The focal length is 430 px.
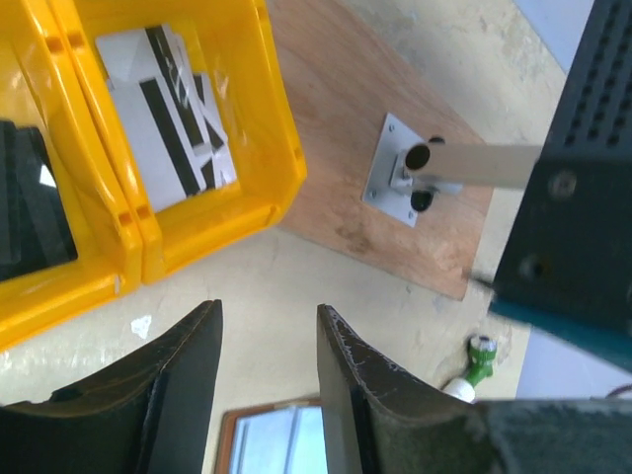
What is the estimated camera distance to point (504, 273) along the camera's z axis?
4.38 inches

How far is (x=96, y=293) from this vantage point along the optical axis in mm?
248

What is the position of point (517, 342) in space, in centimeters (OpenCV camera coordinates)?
(37.4, 19.6, 80.6)

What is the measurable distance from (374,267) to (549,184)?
0.39 metres

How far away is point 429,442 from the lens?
4.4 cm

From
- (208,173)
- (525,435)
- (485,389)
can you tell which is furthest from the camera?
(485,389)

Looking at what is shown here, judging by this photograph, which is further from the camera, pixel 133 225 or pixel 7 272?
pixel 7 272

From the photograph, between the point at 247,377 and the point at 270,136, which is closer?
the point at 270,136

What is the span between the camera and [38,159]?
24.9 centimetres

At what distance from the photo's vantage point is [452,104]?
0.56 metres

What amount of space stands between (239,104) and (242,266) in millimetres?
142

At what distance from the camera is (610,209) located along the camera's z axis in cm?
10.2

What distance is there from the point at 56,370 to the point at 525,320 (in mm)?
300

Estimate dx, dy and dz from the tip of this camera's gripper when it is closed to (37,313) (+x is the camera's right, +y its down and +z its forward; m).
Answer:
(-0.139, 0.017, 0.079)

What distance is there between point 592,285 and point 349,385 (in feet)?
0.20

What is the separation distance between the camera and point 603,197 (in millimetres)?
104

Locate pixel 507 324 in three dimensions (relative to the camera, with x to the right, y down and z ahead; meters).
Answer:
(0.335, 0.154, 0.764)

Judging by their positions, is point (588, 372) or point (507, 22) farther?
point (588, 372)

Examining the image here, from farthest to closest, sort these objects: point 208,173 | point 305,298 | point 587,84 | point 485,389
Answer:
point 485,389 > point 305,298 > point 208,173 > point 587,84

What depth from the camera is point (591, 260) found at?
0.10 m

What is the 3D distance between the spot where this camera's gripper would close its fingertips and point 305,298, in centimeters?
28.9

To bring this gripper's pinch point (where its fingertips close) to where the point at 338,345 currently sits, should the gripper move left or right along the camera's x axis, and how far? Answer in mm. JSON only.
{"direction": "right", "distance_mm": 22}

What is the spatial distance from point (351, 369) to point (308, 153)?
1.074 ft

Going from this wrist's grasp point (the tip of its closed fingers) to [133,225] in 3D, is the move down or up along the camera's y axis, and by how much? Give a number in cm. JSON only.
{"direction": "up", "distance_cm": 3.2}

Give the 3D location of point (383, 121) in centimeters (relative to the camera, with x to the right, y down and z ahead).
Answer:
(7.1, -12.2, 45.8)

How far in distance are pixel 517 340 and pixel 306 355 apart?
53.1 centimetres

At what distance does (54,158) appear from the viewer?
25.5cm
